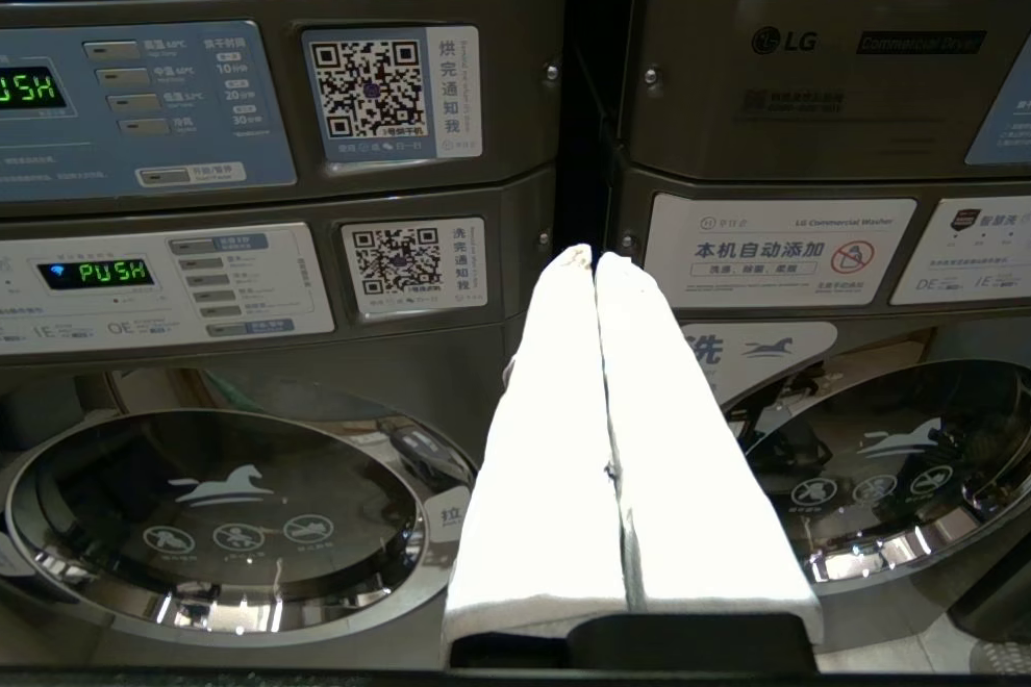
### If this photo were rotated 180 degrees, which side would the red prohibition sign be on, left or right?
left

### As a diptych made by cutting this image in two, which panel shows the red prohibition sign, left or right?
right

